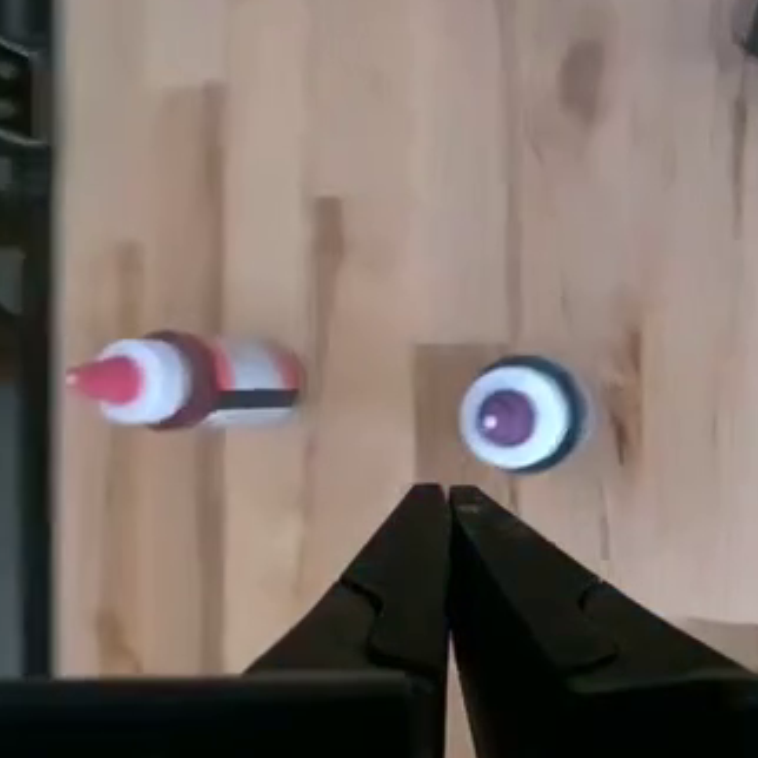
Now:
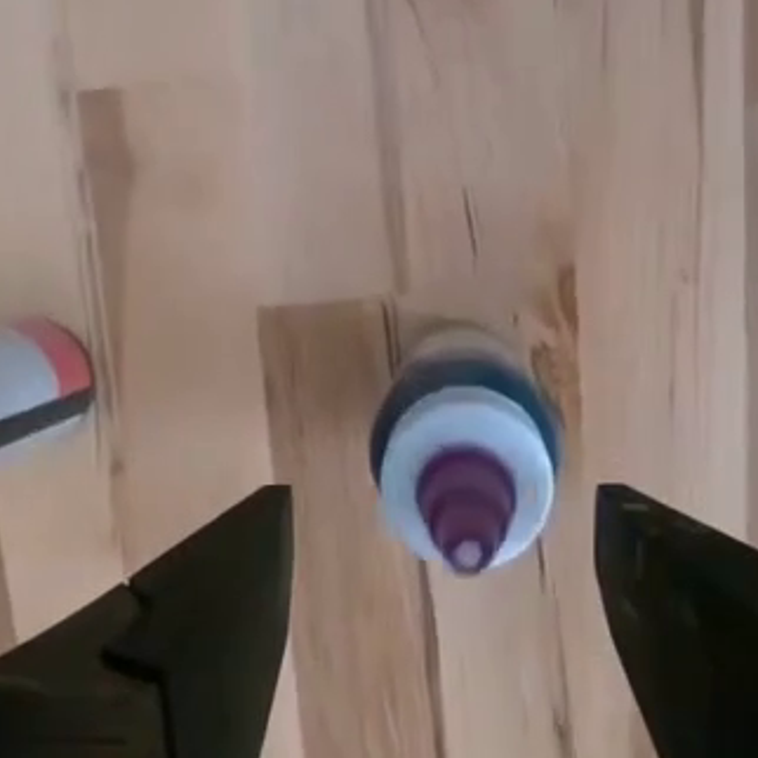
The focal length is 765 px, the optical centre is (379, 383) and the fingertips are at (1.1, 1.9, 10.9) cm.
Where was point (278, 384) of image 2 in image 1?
[423, 398]
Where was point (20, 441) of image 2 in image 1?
[252, 410]
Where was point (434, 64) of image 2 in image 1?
[547, 185]
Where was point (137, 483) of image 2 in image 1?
[323, 463]
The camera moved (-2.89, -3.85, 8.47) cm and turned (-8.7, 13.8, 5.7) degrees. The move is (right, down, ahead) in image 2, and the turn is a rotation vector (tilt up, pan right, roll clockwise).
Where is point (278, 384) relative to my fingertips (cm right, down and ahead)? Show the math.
Match in image 1: (423, 398)
Lens distortion: small
With the camera's turn undone = (423, 398) rotated by (8.7, -13.8, -5.7) degrees = (232, 285)
Disparity in y = 285 - 384 = -99 px
Pixels from centre = 285 - 383 = -98 px
Depth = (focal length * move down - pixels from centre * move ahead) / disparity = (765 * (-3.85) - (-98) * 8.47) / (-99) = (-2945.25 - (-830.06)) / (-99) = -2115.19 / (-99) = 21.4 cm
Right of the camera = (x - centre x) * depth / focal length = (278 - 379) * 21.4 / 765 = -2.8 cm
Down from the camera = (y - centre y) * depth / focal length = (384 - 383) * 21.4 / 765 = 0.0 cm
Offset = (right, down, depth) - fingertips = (-2.8, 0.0, 21.4) - (1.1, 1.9, 10.9) = (-3.9, -1.9, 10.5) cm
Between the fingers? no
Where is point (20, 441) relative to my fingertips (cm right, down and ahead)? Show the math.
Match in image 1: (252, 410)
Lens distortion: small
With the camera's turn undone = (252, 410) rotated by (8.7, -13.8, -5.7) degrees = (47, 314)
Disparity in y = 314 - 441 = -127 px
Pixels from centre = 314 - 383 = -69 px
Depth = (focal length * move down - pixels from centre * move ahead) / disparity = (765 * (-3.85) - (-69) * 8.47) / (-127) = (-2945.25 - (-584.43)) / (-127) = -2360.82 / (-127) = 18.6 cm
Right of the camera = (x - centre x) * depth / focal length = (20 - 379) * 18.6 / 765 = -8.7 cm
Down from the camera = (y - centre y) * depth / focal length = (441 - 383) * 18.6 / 765 = 1.4 cm
Offset = (right, down, depth) - fingertips = (-8.7, 1.4, 18.6) - (1.1, 1.9, 10.9) = (-9.8, -0.5, 7.7) cm
Between the fingers? no
